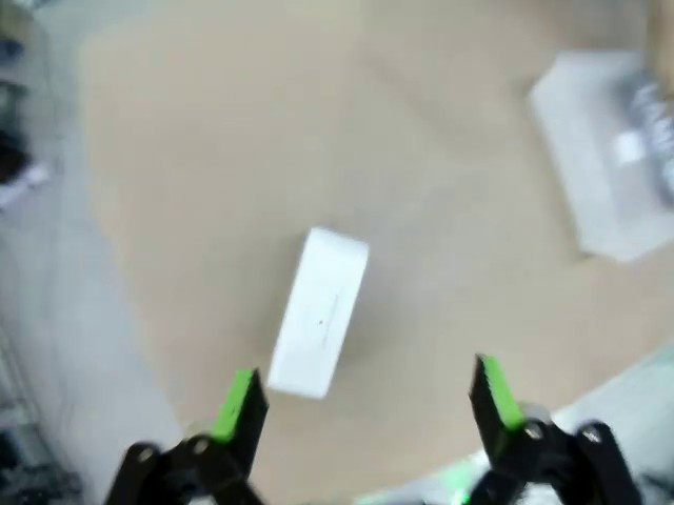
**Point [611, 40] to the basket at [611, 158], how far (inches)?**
approximately 7.7in

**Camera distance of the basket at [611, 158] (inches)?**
approximately 14.8in

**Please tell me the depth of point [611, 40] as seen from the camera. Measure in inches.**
approximately 14.9in

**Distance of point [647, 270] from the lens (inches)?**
approximately 15.1in

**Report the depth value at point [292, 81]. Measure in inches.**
approximately 13.8in

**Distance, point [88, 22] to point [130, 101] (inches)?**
approximately 50.6in

